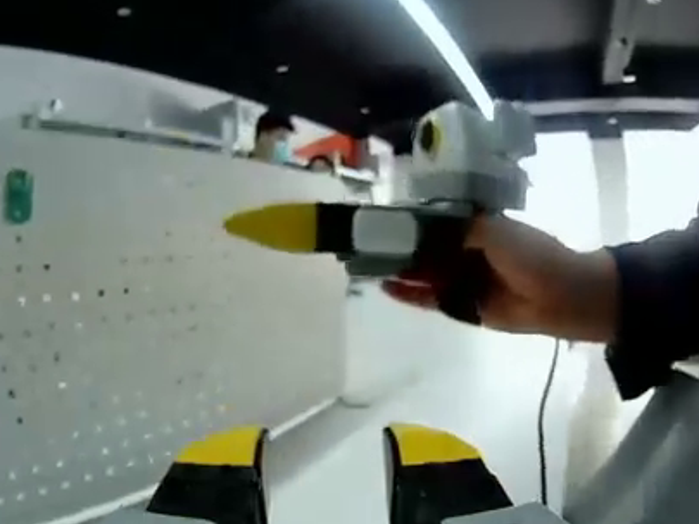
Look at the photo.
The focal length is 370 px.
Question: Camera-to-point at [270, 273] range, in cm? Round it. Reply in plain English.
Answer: 45 centimeters from the camera.

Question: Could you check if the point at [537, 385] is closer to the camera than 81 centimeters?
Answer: yes

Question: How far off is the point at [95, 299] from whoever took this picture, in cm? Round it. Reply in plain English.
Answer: 26 centimeters from the camera.

